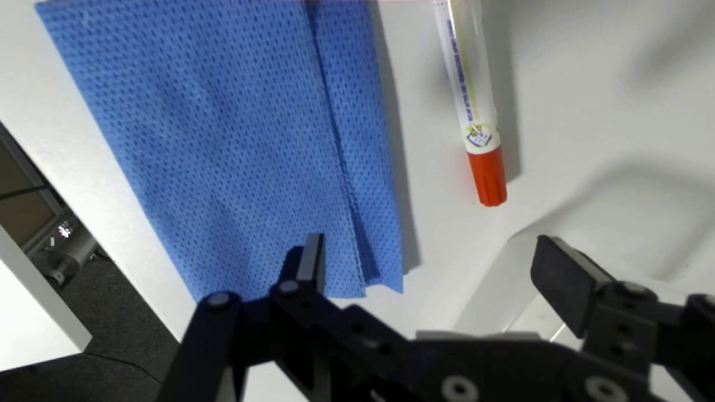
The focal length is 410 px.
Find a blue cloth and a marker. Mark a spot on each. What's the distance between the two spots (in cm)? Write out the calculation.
Blue cloth: at (229, 84), depth ~ 18.7 cm
Marker: at (460, 27), depth ~ 17.5 cm
Gap across the image ~ 10.5 cm
Depth gap = 18.7 - 17.5 = 1.2 cm
Straight-line distance = sqrt(gap across the image**2 + depth gap**2) = sqrt(10.5**2 + 1.2**2) = 10.6 cm
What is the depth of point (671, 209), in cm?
26.3
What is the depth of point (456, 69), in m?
0.19
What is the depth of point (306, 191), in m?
0.22
